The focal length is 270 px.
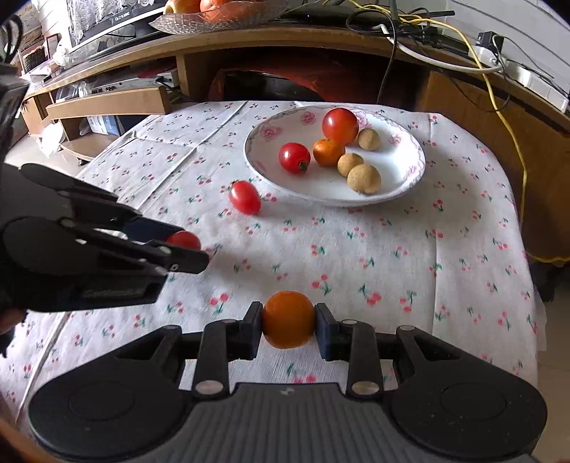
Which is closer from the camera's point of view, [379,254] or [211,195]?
[379,254]

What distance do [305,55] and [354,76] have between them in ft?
0.336

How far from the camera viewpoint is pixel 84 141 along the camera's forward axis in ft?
2.240

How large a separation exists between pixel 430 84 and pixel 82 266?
16.28 inches

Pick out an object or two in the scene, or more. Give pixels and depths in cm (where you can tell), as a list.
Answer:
- plate (335, 196)
- oval tomato (245, 197): 22.4 cm

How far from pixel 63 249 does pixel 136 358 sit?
6.2 cm

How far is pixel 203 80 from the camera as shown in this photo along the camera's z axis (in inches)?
16.41

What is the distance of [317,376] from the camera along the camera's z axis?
0.501 feet

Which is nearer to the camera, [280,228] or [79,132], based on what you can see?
[280,228]

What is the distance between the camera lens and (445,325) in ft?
0.536

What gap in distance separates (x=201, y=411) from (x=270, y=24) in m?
0.464

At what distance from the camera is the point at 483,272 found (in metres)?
0.185

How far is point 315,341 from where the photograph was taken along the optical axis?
16.7cm

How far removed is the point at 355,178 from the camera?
0.222 meters

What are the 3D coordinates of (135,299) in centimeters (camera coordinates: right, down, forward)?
(-7.3, 2.5, 11.1)

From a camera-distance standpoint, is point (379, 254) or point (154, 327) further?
point (379, 254)

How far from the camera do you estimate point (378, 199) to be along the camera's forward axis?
0.640ft

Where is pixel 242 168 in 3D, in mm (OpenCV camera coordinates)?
(-49, -87, 282)
